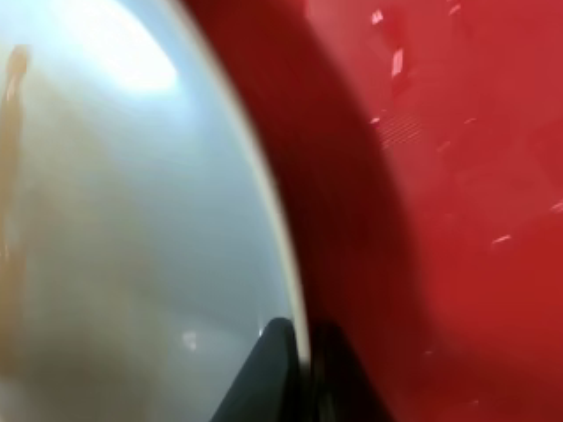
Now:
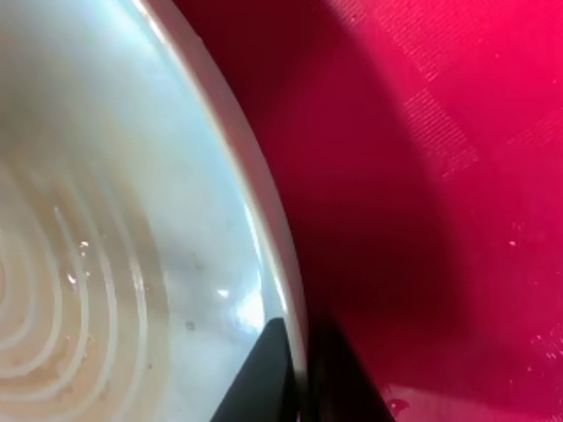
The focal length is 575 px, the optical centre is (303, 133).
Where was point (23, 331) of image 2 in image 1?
out of view
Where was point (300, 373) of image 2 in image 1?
on the gripper
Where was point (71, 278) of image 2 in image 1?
out of view
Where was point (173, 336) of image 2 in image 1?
out of view
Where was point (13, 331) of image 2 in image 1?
out of view
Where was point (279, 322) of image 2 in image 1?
on the gripper
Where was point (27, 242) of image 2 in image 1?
out of view
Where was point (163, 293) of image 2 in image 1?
out of view
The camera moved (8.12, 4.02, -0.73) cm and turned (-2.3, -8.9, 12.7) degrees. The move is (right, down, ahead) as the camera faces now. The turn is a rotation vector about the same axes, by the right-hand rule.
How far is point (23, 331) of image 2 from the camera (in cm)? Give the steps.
Match in image 1: out of view, so can't triangulate
Depth ≈ 12.2 cm
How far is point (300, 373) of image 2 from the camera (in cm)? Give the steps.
Match in image 1: it moves with the camera, so can't triangulate
Depth ≈ 8.1 cm
